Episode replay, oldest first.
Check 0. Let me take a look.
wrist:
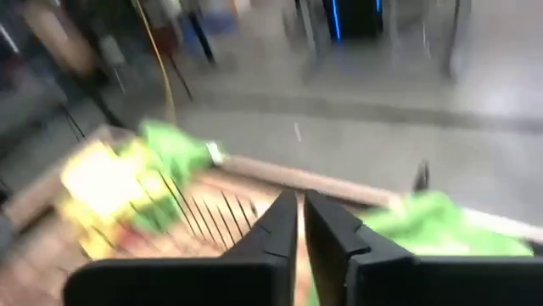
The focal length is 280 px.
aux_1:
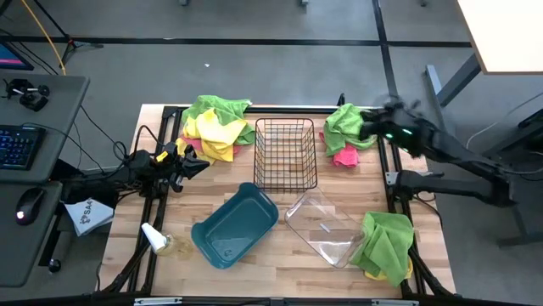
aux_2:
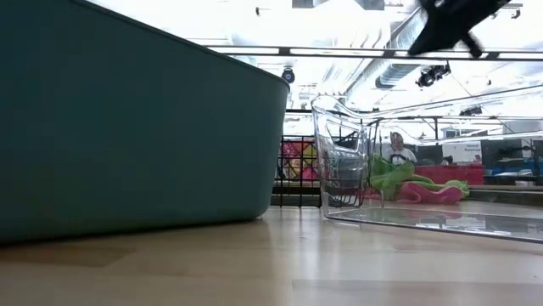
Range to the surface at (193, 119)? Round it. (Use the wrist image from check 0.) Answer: The camera is 8 feet from the surface at (193, 119).
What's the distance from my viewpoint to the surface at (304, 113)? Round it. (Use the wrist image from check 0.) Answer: 7 feet from the camera.
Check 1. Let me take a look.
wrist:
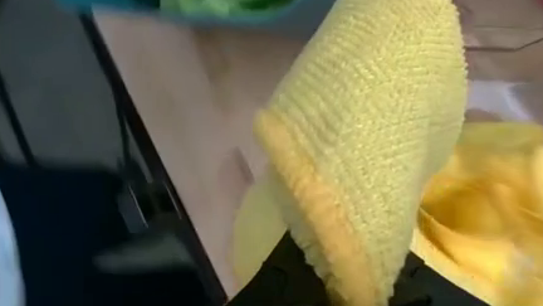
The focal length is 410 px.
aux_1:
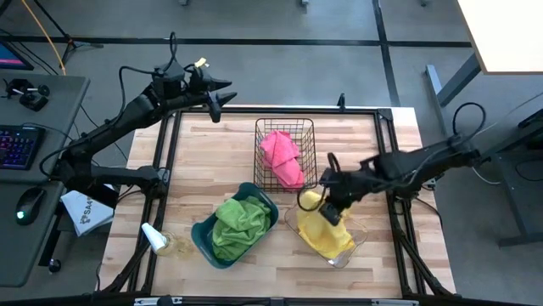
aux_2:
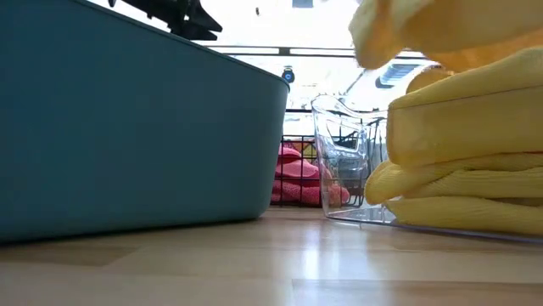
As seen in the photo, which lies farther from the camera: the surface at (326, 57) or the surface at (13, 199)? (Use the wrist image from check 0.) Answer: The surface at (326, 57) is the more distant one.
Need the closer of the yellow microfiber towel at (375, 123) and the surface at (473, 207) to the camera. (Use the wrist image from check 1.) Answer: The yellow microfiber towel at (375, 123) is nearer.
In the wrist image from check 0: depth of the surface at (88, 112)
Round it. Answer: 9 feet.
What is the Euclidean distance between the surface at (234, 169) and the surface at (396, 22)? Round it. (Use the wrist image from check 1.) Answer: My estimate is 1 foot.
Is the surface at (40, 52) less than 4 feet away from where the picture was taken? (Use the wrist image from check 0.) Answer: no
